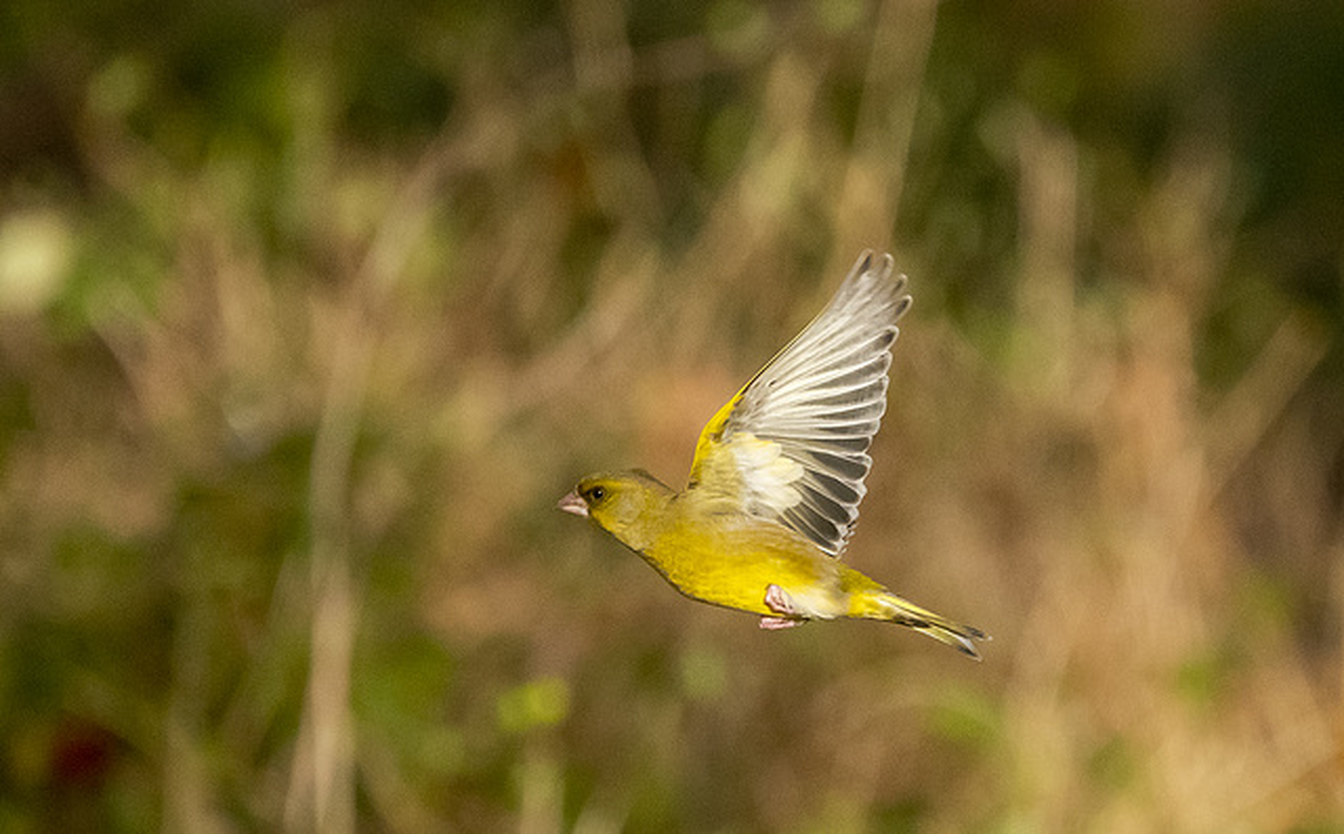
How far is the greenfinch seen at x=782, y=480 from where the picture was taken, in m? Approx. 0.753 m
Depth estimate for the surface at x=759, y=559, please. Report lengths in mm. Approx. 727 mm
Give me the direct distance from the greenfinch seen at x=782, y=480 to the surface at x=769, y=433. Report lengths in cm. Approx. 2.3 cm
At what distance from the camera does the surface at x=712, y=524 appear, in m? Approx. 0.734 m
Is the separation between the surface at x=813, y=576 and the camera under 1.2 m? Yes
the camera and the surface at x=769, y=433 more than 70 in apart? No
